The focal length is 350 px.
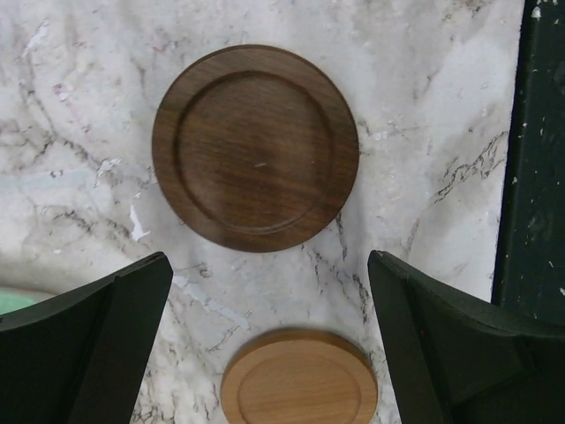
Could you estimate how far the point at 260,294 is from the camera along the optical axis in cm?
18.0

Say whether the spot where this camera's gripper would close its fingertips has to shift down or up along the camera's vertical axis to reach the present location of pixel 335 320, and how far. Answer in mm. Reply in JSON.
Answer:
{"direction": "down", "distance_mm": 37}

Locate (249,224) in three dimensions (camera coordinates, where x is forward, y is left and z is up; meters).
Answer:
(0.160, 0.017, -0.004)

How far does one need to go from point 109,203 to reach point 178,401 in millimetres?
125

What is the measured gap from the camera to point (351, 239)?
0.169 m

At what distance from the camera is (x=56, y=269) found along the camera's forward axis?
176 millimetres

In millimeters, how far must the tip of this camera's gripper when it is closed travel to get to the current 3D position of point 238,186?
35

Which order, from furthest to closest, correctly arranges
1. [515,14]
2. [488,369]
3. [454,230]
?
[454,230], [515,14], [488,369]

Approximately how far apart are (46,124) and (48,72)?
2.2 centimetres

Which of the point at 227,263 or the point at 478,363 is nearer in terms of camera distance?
the point at 478,363

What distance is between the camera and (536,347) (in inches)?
2.07

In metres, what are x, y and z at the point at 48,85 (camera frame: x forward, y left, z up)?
(0.146, 0.102, 0.056)

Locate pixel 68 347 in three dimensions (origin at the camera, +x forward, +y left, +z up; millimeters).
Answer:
(78, 50, -30)

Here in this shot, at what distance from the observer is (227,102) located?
142 mm

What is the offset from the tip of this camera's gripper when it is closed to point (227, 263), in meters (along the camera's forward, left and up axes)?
(0.025, 0.022, -0.005)

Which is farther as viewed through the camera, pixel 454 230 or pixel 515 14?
pixel 454 230

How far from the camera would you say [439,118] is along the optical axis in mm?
150

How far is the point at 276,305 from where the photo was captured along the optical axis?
18.2 cm

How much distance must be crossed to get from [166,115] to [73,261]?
0.092 meters

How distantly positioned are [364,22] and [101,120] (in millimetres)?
119

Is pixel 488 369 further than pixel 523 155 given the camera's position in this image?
No

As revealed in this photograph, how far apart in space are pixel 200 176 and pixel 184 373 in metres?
0.119

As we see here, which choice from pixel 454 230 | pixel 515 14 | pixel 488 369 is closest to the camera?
pixel 488 369

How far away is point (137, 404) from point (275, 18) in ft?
0.724

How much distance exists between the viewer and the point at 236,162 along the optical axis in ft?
0.495

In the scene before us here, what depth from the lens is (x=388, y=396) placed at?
202 millimetres

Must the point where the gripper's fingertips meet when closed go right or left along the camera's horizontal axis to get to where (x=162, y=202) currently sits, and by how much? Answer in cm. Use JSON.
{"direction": "left", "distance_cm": 5.1}
